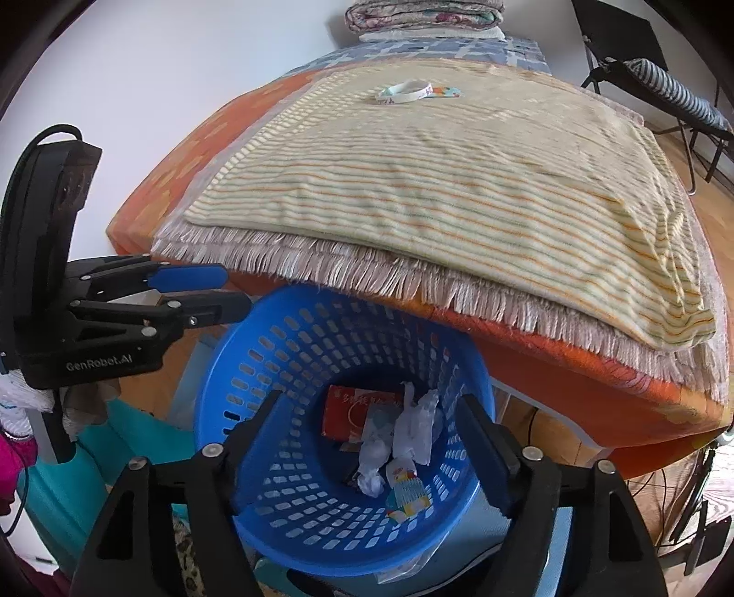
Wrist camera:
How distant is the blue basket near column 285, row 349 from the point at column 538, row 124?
15.3 in
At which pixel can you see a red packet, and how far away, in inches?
column 349, row 411, 15.4 in
